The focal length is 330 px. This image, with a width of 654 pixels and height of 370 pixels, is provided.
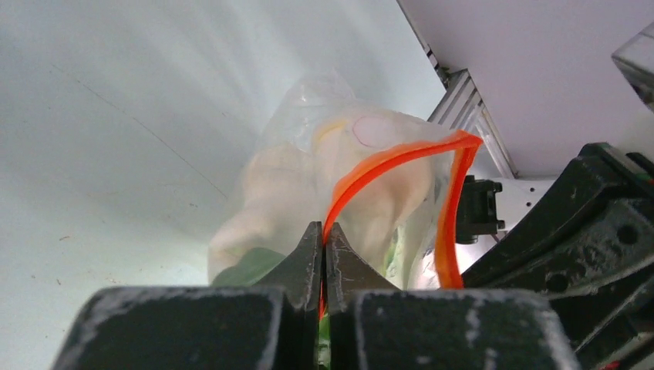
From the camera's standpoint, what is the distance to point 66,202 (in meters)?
0.29

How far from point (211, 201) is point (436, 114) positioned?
16.77 inches

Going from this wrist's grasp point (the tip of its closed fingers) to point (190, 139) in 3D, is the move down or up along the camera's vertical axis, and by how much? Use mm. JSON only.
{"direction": "up", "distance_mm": 67}

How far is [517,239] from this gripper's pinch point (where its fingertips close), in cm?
9.9

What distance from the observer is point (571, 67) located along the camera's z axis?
0.54 meters

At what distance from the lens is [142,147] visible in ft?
1.06

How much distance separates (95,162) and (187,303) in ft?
1.10

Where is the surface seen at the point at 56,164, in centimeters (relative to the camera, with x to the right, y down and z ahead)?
(-23.6, -1.8, 28.4)

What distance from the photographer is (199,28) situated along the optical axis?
0.36m

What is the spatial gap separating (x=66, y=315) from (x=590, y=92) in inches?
30.20

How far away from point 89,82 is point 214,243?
0.631ft

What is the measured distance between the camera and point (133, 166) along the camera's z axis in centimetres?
31.8

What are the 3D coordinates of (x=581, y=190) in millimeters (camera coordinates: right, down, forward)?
(111, 2, 145)

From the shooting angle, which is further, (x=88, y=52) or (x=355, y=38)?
(x=355, y=38)

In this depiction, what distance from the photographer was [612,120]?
1.849 feet

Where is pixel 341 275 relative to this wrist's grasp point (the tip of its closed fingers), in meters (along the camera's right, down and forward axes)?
(0.005, 0.003, -0.066)

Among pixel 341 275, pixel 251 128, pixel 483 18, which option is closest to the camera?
pixel 341 275

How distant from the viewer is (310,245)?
10.8 cm

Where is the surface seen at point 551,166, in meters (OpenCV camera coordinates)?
(0.475, -0.040, 0.703)

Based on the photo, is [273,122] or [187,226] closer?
[187,226]

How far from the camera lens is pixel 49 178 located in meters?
0.28

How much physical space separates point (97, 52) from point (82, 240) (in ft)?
0.56

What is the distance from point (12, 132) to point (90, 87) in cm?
6.9

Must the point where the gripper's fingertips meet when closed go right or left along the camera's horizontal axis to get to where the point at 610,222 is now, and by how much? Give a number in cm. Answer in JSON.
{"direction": "right", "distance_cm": 11.4}

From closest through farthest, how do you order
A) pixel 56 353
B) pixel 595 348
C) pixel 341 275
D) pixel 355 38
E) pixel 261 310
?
pixel 261 310
pixel 341 275
pixel 595 348
pixel 56 353
pixel 355 38

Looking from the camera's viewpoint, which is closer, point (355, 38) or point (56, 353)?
point (56, 353)

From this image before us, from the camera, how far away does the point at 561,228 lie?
14.9 cm
